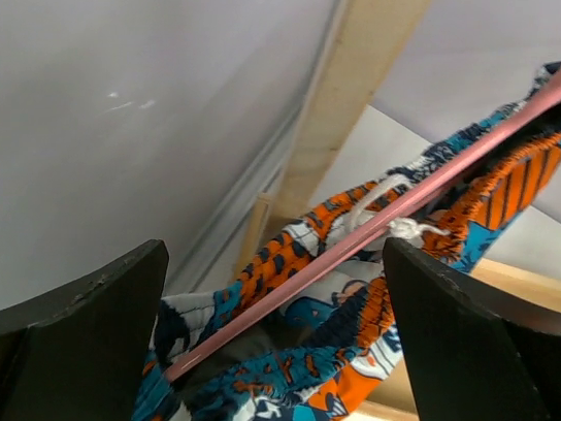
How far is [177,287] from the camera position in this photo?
592mm

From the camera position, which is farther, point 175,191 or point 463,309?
point 175,191

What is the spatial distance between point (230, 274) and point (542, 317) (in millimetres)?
546

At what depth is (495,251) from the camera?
63.9 centimetres

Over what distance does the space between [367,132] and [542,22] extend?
11.47 inches

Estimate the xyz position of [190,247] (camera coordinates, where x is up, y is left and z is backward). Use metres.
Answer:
(-0.055, 0.136, -0.603)

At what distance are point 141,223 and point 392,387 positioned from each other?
386mm

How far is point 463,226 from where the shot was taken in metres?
0.201

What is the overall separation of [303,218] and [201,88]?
0.600ft

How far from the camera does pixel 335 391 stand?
469mm

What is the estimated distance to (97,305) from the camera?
0.303 feet

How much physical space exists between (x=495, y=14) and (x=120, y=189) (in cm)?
46.8

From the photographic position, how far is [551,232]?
26.20 inches

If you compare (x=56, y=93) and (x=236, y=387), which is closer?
(x=236, y=387)

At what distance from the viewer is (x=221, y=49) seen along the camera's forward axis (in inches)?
12.93

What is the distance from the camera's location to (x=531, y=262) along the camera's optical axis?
0.642 m

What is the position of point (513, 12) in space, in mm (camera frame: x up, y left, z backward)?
(230, -271, -454)

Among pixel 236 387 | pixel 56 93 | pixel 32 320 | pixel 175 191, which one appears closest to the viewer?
pixel 32 320

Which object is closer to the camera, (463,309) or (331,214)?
(463,309)

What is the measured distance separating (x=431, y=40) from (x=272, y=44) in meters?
0.246

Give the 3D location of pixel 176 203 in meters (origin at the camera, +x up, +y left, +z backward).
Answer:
(0.008, 0.119, -0.456)

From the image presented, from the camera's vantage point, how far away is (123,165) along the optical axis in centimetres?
29.2

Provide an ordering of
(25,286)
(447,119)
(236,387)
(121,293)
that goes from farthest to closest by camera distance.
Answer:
(447,119) > (25,286) > (236,387) > (121,293)
